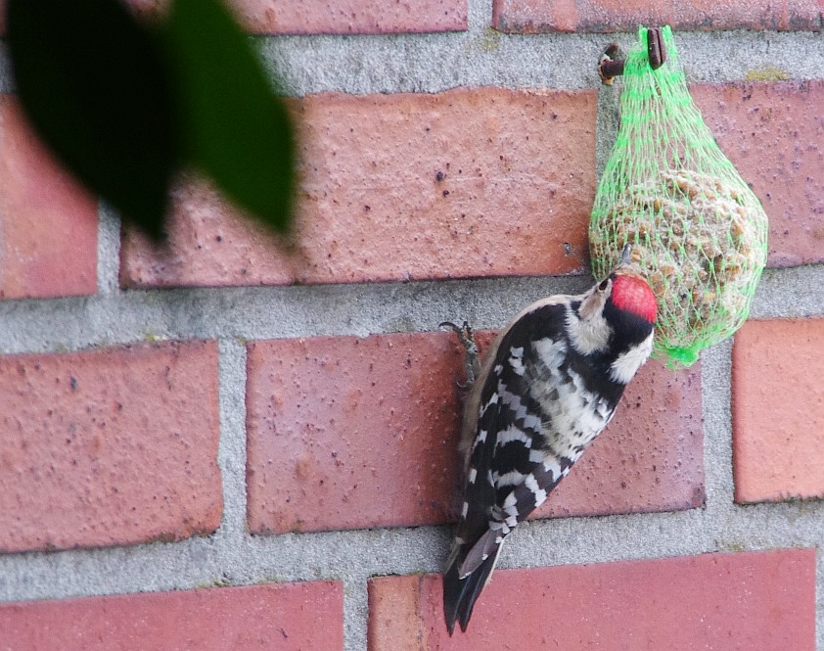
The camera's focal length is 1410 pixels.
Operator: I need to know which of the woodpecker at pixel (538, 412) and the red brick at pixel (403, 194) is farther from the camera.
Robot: The woodpecker
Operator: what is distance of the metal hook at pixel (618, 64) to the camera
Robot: 49.7 centimetres
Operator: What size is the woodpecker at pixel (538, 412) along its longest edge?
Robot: 16.1 centimetres
